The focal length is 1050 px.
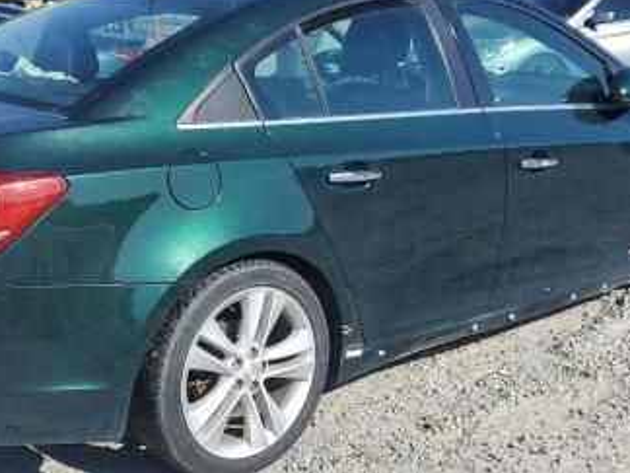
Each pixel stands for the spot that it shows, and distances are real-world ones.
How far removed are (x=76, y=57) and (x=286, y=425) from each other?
1433mm

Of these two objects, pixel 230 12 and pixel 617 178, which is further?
pixel 617 178

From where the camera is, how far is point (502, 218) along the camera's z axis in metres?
3.98

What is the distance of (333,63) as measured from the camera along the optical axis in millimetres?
3662

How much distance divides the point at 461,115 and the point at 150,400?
1.58 meters

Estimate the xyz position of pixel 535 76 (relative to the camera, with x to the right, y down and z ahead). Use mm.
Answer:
(900, -652, 4321)

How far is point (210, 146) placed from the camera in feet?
10.5

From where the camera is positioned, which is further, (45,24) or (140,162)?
(45,24)

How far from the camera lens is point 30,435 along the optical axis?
119 inches

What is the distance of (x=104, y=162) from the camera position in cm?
299

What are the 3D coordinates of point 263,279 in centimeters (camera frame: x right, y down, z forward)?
(-16, 13, 330)

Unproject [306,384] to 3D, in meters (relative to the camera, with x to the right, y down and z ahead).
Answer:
(-0.03, 0.49, 3.50)

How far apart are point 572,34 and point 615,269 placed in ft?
3.35

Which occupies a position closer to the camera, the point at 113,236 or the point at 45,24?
the point at 113,236

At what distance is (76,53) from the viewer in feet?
11.7

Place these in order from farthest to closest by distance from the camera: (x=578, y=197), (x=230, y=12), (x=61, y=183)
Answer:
(x=578, y=197) > (x=230, y=12) > (x=61, y=183)

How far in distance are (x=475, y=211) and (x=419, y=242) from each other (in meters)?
0.29

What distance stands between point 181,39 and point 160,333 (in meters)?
0.95

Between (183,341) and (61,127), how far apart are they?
0.73 meters

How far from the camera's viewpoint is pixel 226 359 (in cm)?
330

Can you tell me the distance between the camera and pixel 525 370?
431cm

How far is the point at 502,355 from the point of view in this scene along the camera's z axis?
4.48 metres

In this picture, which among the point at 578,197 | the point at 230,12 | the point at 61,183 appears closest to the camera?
the point at 61,183
